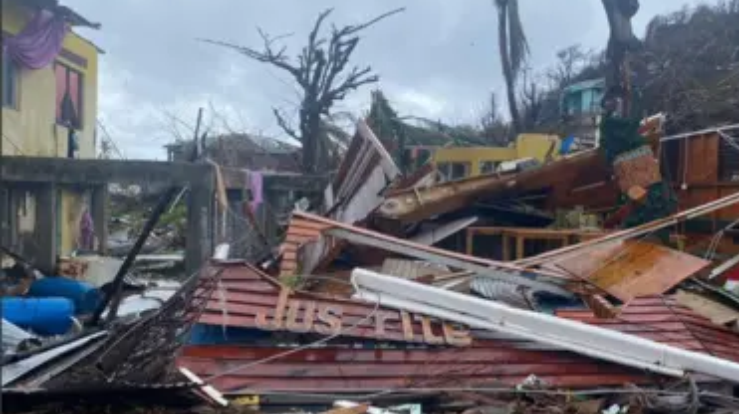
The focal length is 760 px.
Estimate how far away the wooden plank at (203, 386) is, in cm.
464.5
